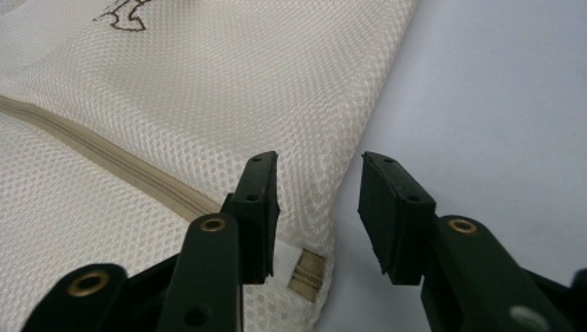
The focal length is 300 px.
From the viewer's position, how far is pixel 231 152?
0.141 metres

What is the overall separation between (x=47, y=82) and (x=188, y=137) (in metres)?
0.127

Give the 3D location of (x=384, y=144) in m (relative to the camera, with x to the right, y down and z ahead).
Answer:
(0.044, -0.011, 0.145)

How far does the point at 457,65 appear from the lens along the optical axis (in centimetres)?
15.9

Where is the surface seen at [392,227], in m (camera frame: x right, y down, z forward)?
(0.026, 0.016, 0.077)

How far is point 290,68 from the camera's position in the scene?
18.2 cm

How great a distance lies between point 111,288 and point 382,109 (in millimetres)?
138

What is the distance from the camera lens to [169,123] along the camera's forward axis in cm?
16.4

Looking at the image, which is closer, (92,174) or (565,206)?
(565,206)

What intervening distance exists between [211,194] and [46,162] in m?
0.122

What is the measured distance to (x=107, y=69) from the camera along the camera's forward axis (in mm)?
192

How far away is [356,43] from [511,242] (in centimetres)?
12.5

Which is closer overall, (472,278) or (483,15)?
(472,278)

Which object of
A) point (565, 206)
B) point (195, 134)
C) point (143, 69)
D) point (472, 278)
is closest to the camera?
point (472, 278)

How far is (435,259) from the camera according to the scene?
6.9 centimetres

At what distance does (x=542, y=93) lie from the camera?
142mm

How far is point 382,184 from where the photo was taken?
84mm

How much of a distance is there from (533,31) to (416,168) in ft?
0.347

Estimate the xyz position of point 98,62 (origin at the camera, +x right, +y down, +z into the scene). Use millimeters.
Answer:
(-127, -68, 195)

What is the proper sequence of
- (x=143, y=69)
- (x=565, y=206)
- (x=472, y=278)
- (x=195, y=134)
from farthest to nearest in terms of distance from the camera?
(x=143, y=69) → (x=195, y=134) → (x=565, y=206) → (x=472, y=278)

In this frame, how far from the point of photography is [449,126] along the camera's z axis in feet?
0.471

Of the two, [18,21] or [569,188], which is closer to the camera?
[569,188]

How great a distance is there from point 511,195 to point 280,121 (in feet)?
0.364
